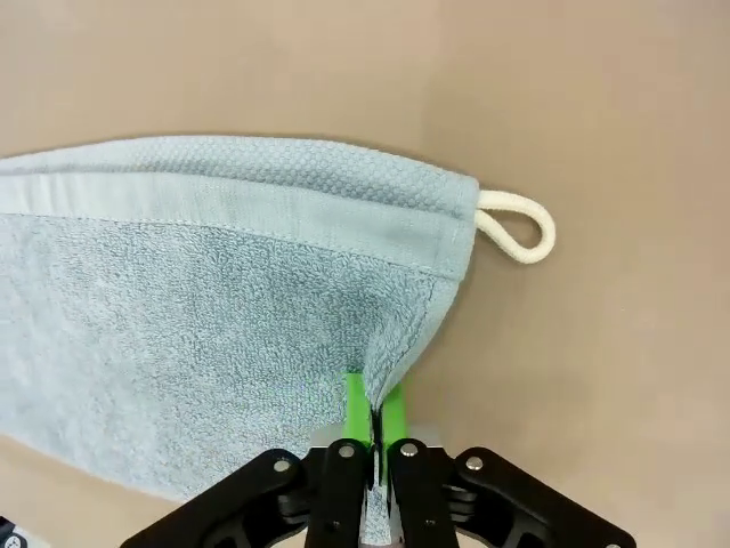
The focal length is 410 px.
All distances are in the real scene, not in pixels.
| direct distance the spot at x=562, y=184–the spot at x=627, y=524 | 8.6 inches |
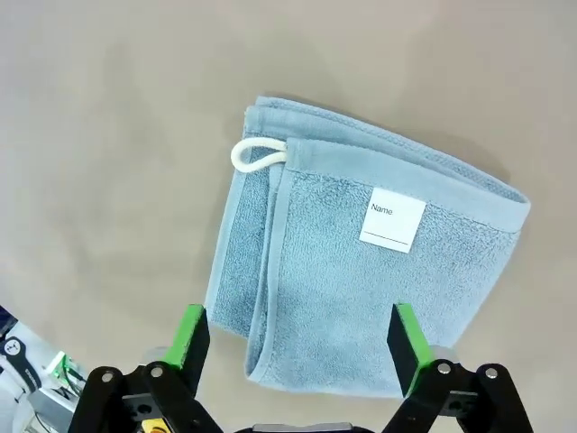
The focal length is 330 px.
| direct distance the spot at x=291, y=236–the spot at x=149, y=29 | 6.5 inches |
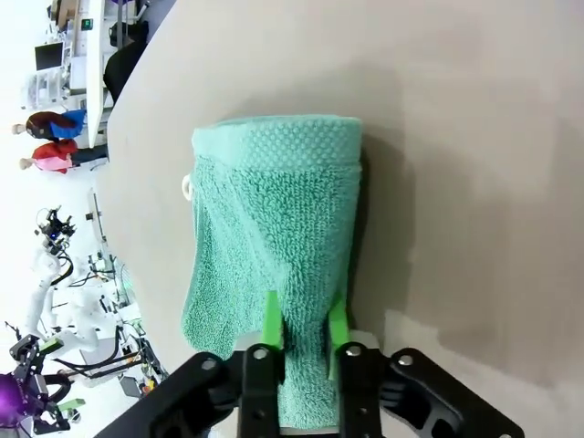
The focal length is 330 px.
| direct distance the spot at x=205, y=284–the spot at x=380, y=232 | 5.0 inches |
